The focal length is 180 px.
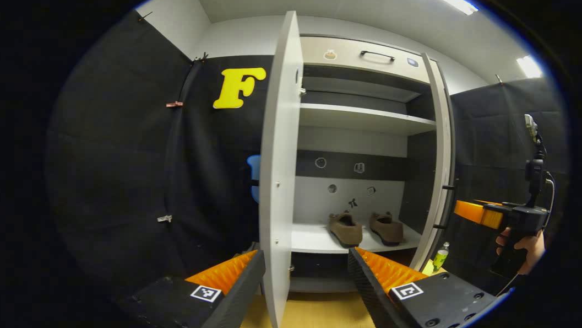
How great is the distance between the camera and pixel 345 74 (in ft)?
1.648

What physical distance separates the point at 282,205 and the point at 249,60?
115.8 cm

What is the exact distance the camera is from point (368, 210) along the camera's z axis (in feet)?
2.383

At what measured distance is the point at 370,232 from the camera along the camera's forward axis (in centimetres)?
56.6

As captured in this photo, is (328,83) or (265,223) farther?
(328,83)

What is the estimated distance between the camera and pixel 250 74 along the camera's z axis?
979 millimetres

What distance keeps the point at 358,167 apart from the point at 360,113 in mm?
348

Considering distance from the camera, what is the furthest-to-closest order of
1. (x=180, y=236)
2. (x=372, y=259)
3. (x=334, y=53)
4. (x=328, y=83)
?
(x=180, y=236) → (x=328, y=83) → (x=334, y=53) → (x=372, y=259)

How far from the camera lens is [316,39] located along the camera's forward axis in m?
0.458

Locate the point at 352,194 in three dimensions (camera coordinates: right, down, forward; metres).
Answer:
(0.273, 0.153, 0.737)

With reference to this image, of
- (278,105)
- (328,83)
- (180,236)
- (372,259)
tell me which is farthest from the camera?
(180,236)

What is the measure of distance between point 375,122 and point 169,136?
3.412 feet

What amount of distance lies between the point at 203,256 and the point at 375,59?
150.4 cm

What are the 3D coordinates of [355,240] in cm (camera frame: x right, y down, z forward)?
(19.5, 26.8, 46.9)

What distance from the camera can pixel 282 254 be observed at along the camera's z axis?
0.994 ft

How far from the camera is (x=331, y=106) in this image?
468 mm

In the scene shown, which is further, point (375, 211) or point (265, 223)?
point (375, 211)

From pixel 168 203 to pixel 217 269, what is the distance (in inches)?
39.58

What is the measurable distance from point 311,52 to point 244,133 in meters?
0.657

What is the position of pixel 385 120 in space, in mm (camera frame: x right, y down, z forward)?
(305, -164, 497)

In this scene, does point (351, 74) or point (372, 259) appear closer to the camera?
point (372, 259)

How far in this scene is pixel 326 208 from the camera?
2.451ft

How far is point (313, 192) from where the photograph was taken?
0.755m
